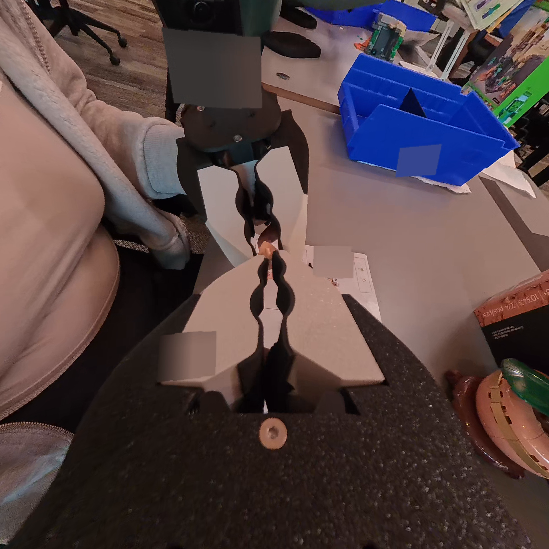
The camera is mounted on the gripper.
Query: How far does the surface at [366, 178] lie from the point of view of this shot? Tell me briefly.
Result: 43.7 centimetres from the camera.
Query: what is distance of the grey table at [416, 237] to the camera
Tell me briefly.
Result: Its depth is about 37.7 centimetres.
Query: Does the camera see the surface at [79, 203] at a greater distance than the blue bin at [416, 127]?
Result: No.
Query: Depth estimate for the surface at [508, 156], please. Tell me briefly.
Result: It's about 58.7 centimetres away.
